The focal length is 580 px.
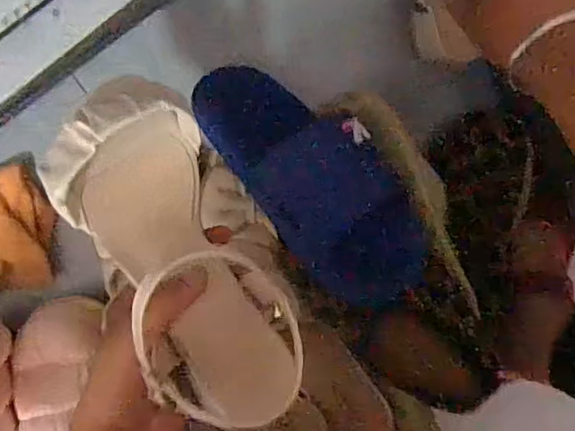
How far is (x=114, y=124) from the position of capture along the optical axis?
1.144 feet

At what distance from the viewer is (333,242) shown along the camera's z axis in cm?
53.9

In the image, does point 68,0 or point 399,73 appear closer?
point 68,0

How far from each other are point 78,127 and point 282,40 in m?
0.30

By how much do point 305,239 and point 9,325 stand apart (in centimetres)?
29.6

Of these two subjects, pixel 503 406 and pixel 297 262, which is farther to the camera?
pixel 503 406

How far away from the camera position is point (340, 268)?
0.54 metres

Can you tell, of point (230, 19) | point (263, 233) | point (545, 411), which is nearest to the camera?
point (263, 233)

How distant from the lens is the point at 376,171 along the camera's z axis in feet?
1.80

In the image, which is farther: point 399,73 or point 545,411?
point 545,411

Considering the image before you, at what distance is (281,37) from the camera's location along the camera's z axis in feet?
1.95

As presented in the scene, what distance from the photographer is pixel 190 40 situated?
575 millimetres

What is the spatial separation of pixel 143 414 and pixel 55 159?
0.16 m

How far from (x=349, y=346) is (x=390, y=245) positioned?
101 mm

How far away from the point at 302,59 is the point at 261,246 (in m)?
0.21

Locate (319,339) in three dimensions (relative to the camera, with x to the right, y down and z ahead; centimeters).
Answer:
(2.9, 11.2, 52.1)

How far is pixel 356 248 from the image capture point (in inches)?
21.38

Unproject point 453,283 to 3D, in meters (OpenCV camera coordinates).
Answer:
(0.157, 0.064, 0.550)

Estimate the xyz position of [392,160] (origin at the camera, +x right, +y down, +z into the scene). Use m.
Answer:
(0.100, -0.052, 0.550)

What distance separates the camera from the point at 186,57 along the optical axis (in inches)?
22.81

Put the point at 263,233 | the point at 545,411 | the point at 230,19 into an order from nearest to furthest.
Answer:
the point at 263,233
the point at 230,19
the point at 545,411

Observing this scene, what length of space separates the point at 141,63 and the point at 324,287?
0.929 feet

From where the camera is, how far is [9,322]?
21.49 inches
